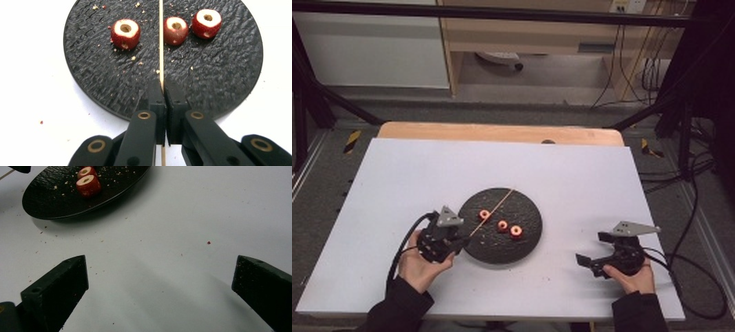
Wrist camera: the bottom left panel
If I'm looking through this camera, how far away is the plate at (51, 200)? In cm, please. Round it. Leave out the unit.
22
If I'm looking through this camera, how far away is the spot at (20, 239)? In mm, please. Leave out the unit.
202
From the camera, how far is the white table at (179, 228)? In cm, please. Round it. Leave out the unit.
15
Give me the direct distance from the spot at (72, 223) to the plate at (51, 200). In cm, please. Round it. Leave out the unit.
6
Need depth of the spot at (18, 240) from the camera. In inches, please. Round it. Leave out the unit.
8
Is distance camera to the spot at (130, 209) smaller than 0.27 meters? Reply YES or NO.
YES.
